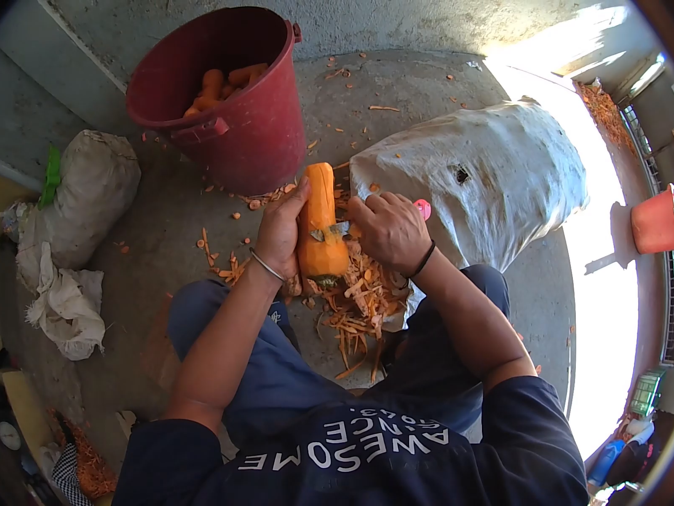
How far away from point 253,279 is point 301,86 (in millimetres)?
993

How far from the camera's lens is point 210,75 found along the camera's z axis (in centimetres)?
58.0

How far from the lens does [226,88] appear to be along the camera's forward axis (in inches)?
25.39

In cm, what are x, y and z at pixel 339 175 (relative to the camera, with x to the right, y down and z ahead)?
(1.3, -27.6, 89.5)

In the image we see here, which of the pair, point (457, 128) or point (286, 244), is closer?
point (286, 244)

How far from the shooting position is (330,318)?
81.0 cm

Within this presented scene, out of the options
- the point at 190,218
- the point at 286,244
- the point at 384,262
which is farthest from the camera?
the point at 190,218

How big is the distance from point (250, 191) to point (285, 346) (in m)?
0.605

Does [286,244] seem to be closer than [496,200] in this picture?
Yes

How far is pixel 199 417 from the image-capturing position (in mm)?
233

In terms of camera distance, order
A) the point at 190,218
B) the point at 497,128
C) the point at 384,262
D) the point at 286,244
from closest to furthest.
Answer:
the point at 286,244 → the point at 384,262 → the point at 497,128 → the point at 190,218

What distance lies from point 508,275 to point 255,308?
0.931 meters

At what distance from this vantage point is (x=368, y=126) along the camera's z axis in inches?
35.43

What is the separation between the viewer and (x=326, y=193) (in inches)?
13.12

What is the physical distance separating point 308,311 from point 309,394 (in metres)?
0.420

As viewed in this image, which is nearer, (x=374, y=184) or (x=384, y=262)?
(x=384, y=262)

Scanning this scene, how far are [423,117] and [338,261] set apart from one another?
89.1 cm

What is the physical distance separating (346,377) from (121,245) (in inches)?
40.59

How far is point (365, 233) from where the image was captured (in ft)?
1.085

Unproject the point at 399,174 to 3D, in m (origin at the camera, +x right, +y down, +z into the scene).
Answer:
(0.180, -0.223, 0.706)

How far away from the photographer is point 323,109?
91.9 cm

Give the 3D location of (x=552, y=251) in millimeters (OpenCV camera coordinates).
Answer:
(950, -10, 842)

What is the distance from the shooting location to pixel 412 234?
327 millimetres
